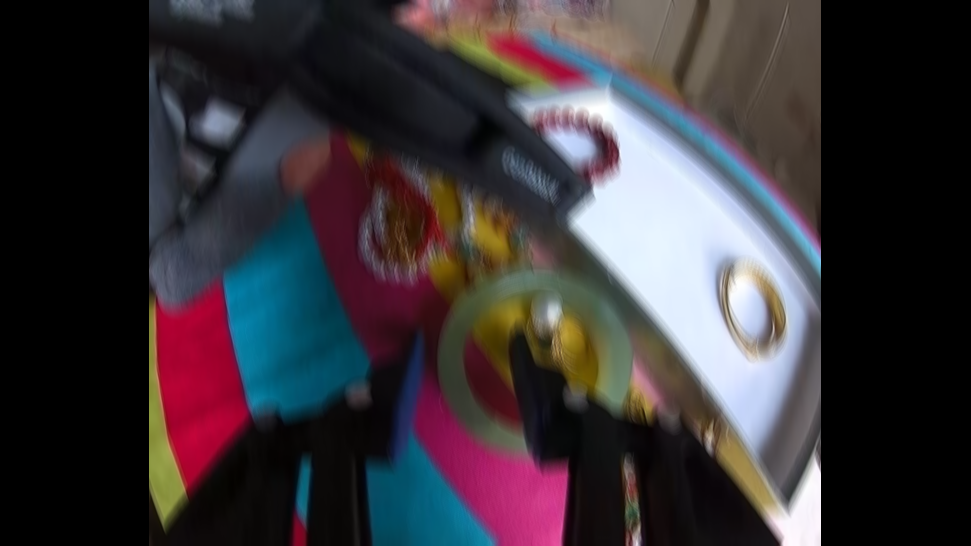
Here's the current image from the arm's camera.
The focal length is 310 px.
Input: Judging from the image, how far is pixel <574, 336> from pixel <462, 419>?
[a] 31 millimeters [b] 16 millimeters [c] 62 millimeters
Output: c
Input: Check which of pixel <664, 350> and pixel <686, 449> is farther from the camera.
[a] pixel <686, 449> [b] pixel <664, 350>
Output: b
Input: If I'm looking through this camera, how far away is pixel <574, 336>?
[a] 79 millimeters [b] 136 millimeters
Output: b
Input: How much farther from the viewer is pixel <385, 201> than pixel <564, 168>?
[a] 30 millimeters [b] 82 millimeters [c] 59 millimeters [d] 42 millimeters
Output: b
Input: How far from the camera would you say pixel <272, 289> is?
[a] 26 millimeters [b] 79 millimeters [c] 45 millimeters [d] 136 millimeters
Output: d
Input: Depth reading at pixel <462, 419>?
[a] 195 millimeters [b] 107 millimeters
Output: b
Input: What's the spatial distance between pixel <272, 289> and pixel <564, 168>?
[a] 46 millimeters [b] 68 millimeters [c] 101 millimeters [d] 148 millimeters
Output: d
